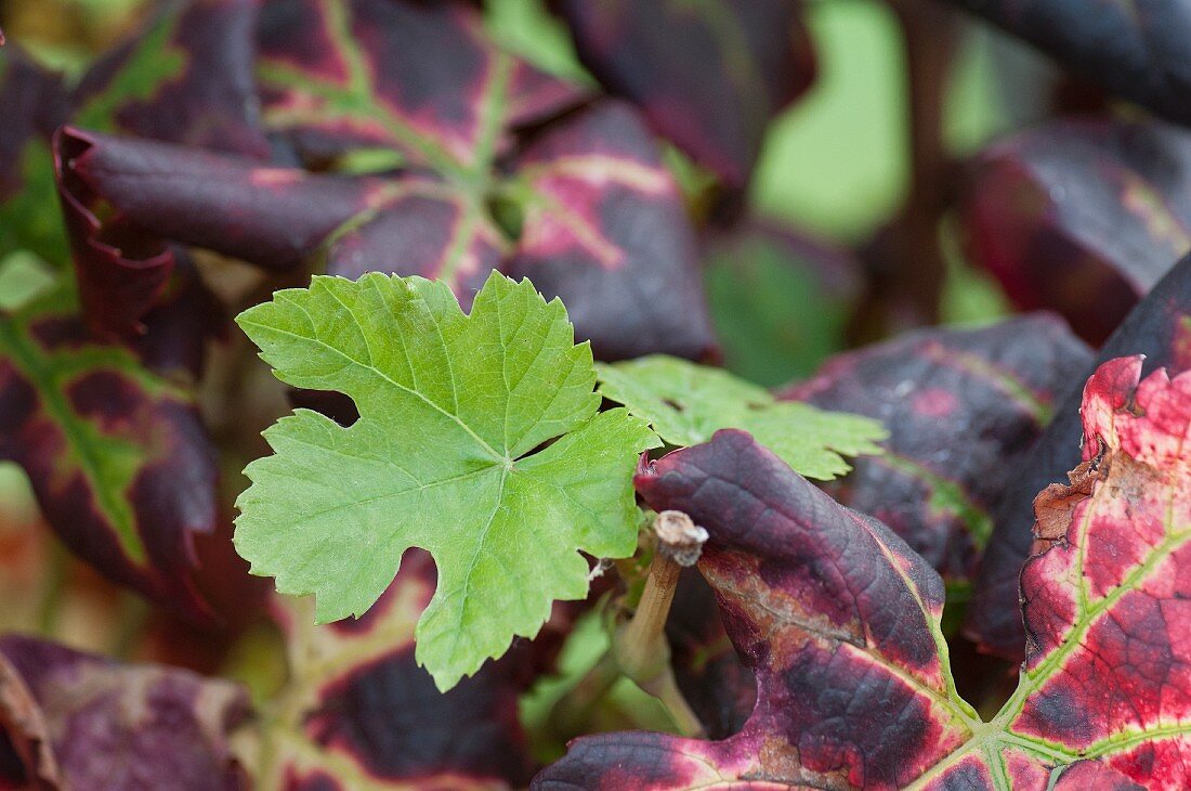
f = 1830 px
Compute the depth of the curled leaf at pixel [736, 407] in camera coordinates.
10.7 inches.
What distance separates the lobed leaf at pixel [371, 218] from the camera?
11.6 inches.
Quick one: pixel [391, 83] or the small green leaflet at pixel [440, 458], which is farther out from the camera?
Pixel [391, 83].
Work out how far pixel [861, 579] is from the camera's viewpoint.
9.4 inches.
Say the depth of pixel [1175, 452].
9.6 inches.
What is the Euclidean distance between the small green leaflet at pixel [440, 458] and the lobed leaf at pixel [371, 218]?
2.5 inches.
How far does the camera sit from pixel [474, 54]?
13.5 inches.
Roughly how far is the curled leaf at pixel [736, 407] from pixel [474, 54] in the actual scene?
4.1 inches.
